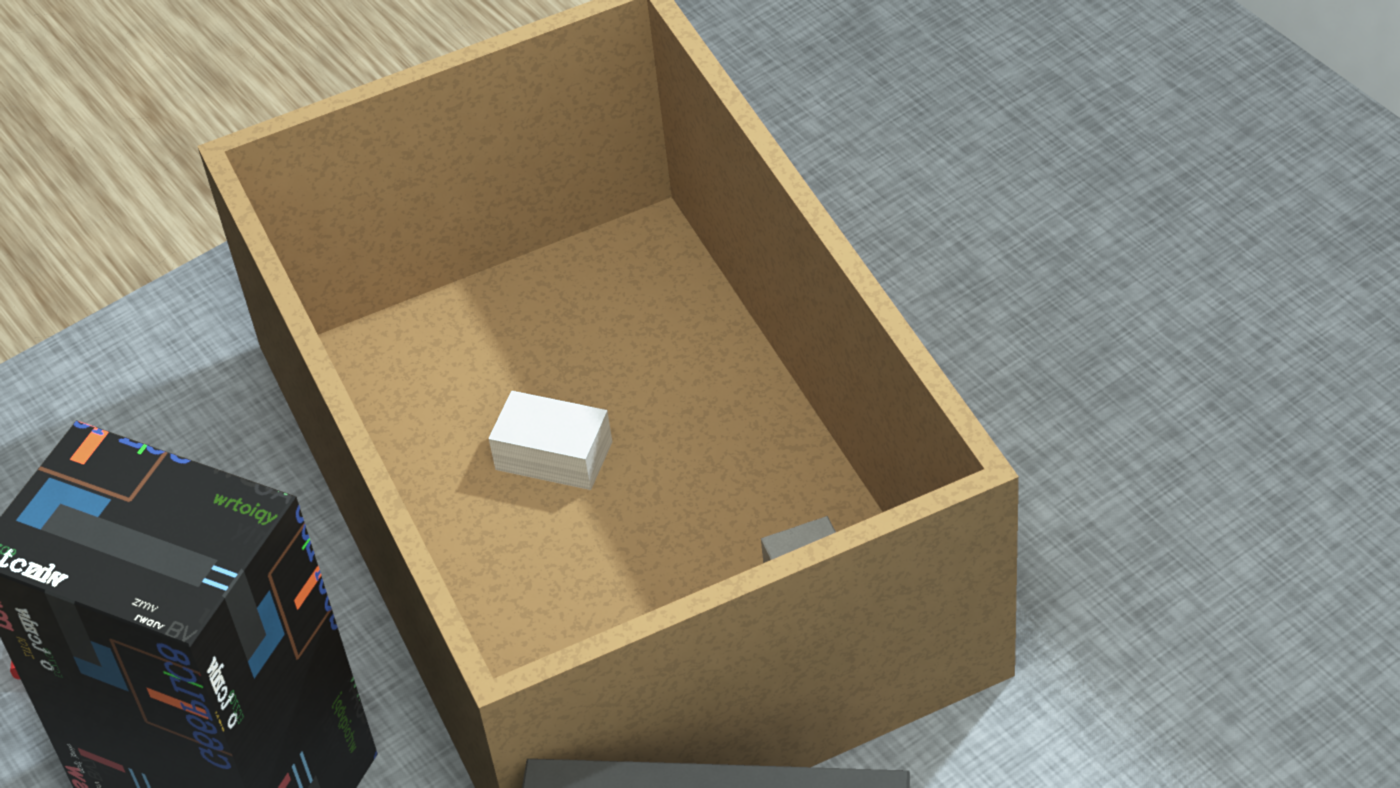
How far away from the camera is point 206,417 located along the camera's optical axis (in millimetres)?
1109

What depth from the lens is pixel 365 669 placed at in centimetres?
101.9

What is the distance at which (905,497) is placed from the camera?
3.304 feet

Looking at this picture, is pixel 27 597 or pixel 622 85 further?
pixel 622 85

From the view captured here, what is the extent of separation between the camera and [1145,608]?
100.8 cm

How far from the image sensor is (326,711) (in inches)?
37.04

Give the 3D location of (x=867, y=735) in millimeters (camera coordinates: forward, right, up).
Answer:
(976, 62, -126)

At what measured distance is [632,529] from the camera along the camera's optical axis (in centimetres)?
104.9

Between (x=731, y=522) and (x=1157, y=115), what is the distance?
293 millimetres

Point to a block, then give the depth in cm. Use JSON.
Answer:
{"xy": [551, 440], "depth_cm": 105.6}

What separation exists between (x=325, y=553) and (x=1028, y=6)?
0.429m

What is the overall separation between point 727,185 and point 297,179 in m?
0.174

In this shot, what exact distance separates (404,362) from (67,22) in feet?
4.144

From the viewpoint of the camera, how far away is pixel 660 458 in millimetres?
1071

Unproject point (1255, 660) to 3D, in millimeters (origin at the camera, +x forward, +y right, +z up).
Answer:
(989, 208, -100)

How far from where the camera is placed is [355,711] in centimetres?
96.3

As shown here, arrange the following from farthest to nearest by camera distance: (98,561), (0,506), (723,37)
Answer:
(723,37), (0,506), (98,561)

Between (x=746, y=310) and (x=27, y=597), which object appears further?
(x=746, y=310)
